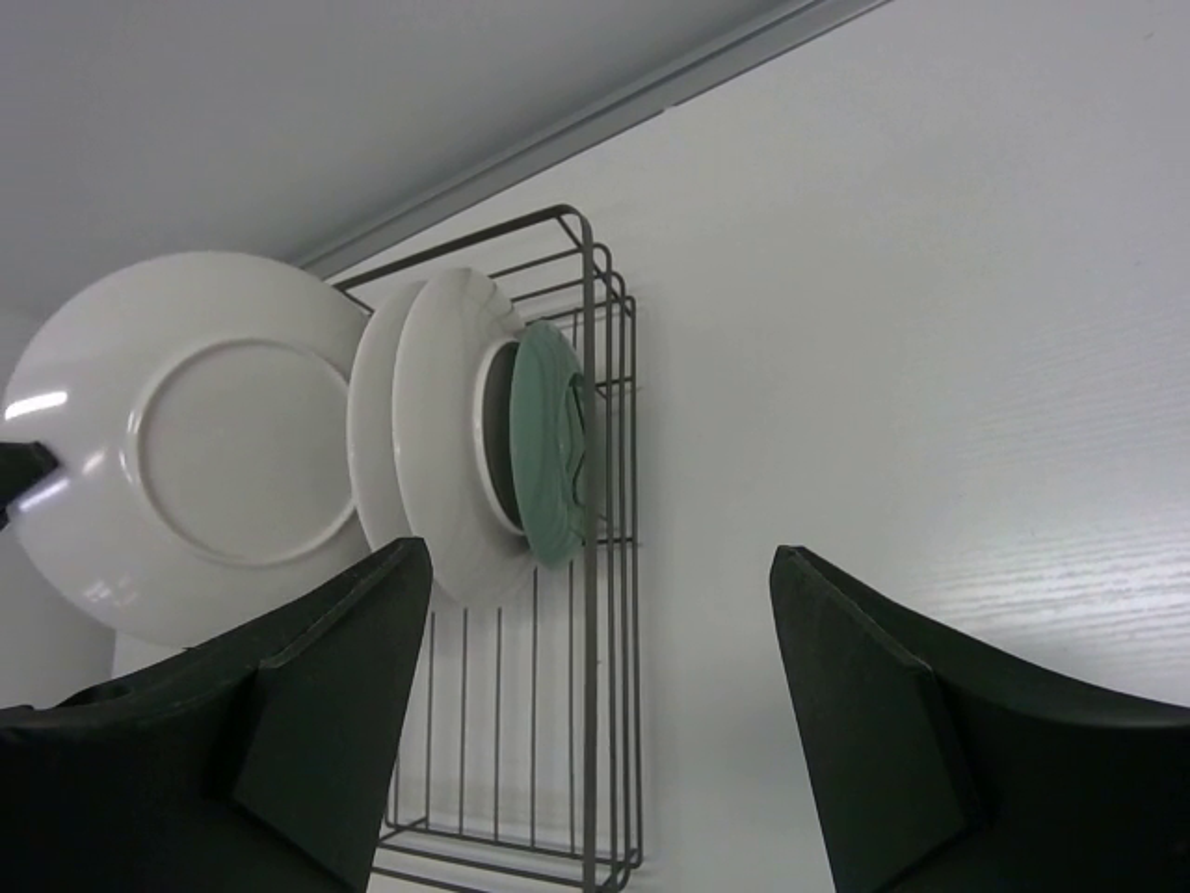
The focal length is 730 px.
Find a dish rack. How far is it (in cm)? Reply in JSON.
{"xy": [517, 776], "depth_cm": 49.3}
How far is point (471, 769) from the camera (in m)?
0.513
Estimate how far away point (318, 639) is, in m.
0.094
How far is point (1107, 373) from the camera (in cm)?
37.4
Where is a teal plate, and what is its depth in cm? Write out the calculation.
Pixel: (547, 432)
Opposite edges: (547, 322), (547, 566)
Size in pixels = 566 - 322 = 244 px
Physical size ≈ 14.2 cm
Distance = focal length · physical size / size in pixels = 730 · 14.2 / 244 = 42.5 cm
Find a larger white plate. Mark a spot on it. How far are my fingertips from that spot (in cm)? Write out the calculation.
Where the fingertips would meet: at (594, 562), depth ≈ 14.9 cm
Larger white plate: at (460, 315), depth ≈ 39.4 cm
Forward = object depth - fingertip depth = 39.4 - 14.9 = 24.5 cm
Right of the fingertips ≈ -7.7 cm
Down from the fingertips ≈ -9.7 cm
Straight-line distance = √(forward² + right² + down²) = √(24.5² + (-7.7)² + (-9.7)²) = 27.5 cm
